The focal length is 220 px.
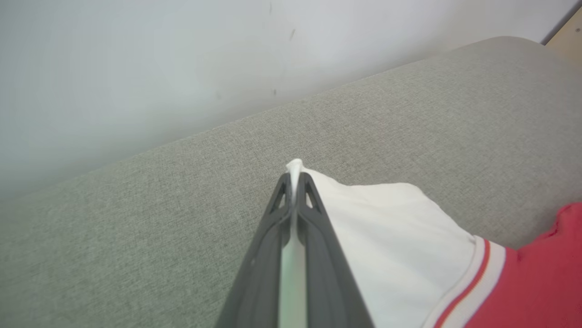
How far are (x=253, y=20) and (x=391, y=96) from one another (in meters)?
0.20

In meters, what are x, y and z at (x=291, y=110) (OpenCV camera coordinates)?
(0.001, -0.070, 0.246)

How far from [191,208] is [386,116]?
219 millimetres

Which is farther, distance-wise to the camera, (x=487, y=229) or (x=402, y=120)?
(x=402, y=120)

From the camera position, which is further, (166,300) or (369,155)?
(369,155)

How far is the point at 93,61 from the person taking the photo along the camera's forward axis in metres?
0.21

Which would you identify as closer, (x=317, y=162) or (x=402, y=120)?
(x=317, y=162)

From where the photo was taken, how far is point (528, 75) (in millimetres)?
274

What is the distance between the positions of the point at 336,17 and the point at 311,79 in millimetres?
97

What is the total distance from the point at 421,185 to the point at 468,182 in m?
0.05

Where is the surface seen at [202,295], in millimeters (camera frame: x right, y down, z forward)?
(-52, 71, 126)

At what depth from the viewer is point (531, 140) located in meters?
0.24

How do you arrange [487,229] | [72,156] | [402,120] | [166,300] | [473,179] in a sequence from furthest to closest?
[72,156], [402,120], [473,179], [487,229], [166,300]

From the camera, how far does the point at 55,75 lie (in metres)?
0.20

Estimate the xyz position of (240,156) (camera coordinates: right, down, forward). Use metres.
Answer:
(-0.045, -0.015, 0.196)

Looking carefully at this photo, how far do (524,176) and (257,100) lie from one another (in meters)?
0.35

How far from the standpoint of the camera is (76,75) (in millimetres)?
212

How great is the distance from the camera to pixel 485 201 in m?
0.18

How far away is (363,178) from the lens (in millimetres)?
187

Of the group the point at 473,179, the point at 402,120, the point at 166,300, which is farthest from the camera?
the point at 402,120

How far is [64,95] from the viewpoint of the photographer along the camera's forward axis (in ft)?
0.71

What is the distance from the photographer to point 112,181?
0.573ft

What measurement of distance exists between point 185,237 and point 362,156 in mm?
160
